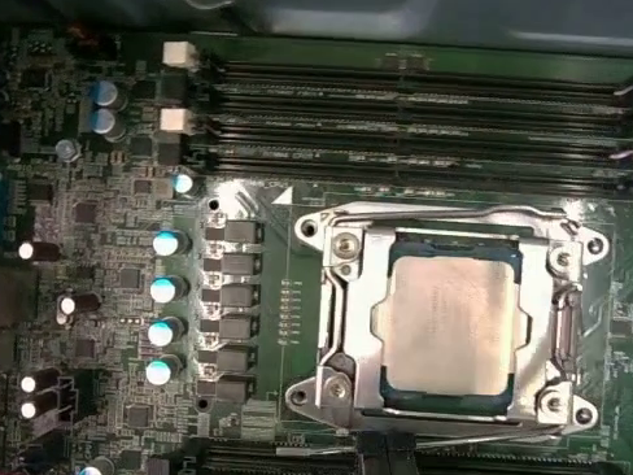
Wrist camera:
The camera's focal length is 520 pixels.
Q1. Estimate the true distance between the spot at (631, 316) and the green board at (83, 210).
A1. 185 mm.

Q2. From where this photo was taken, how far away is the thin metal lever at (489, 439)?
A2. 162 mm.

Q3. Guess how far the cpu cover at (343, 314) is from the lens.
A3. 165 mm.

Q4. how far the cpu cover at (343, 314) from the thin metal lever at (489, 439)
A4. 63 mm.

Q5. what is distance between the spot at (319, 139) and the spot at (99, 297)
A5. 90 mm.

